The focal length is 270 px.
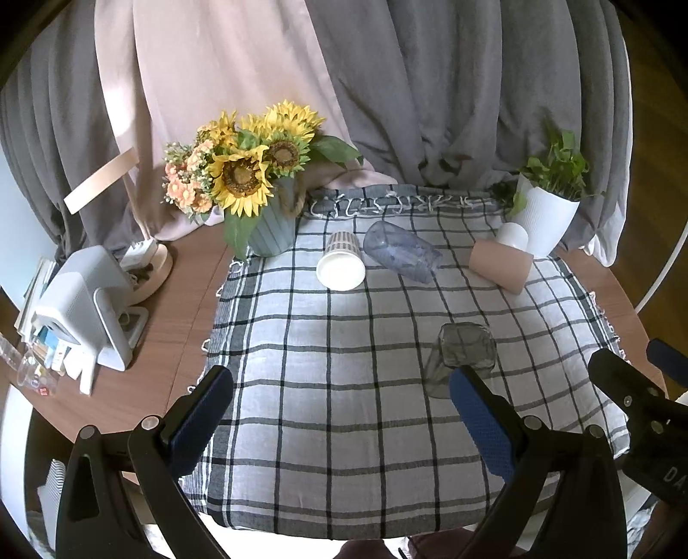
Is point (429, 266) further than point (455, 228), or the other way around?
point (455, 228)

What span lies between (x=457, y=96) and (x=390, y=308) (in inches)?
16.99

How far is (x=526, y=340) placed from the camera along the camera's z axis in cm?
32.1

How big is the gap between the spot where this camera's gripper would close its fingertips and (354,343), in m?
0.22

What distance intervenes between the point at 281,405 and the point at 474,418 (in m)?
0.27

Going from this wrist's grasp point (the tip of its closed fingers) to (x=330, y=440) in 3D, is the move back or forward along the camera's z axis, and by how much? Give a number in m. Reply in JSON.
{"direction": "forward", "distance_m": 0.136}

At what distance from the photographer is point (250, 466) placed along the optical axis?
245 millimetres

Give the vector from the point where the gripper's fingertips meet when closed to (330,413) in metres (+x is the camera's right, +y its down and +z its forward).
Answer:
(-0.013, 0.108, 0.158)

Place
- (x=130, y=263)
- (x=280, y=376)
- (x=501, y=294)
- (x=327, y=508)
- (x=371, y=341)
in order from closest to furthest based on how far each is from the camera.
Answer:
(x=327, y=508), (x=280, y=376), (x=371, y=341), (x=501, y=294), (x=130, y=263)

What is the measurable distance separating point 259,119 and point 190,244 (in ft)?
1.24

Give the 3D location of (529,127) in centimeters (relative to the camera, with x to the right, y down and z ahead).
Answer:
(40.6, -35.5, 37.5)

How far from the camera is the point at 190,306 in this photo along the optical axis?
1.398 feet

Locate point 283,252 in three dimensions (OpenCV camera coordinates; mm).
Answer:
(-109, -75, 492)

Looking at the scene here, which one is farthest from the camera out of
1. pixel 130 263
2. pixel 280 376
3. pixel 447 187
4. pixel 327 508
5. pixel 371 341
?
pixel 447 187

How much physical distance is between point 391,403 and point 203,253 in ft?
1.61

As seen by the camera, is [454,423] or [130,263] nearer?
[454,423]

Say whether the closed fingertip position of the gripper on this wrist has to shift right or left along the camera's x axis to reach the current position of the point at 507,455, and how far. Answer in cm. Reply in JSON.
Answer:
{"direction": "right", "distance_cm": 5.0}

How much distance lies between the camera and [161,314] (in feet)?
1.37

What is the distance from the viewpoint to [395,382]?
309mm

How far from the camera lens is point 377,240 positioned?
1.334 ft

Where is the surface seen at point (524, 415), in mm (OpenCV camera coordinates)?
(235, 157, 250)

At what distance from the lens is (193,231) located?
599mm

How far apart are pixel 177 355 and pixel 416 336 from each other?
0.37 m

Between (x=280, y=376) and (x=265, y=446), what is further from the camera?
(x=280, y=376)

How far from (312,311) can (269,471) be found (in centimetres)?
23.3

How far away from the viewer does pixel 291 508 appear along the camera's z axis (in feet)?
0.69

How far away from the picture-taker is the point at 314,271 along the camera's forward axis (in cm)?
45.0
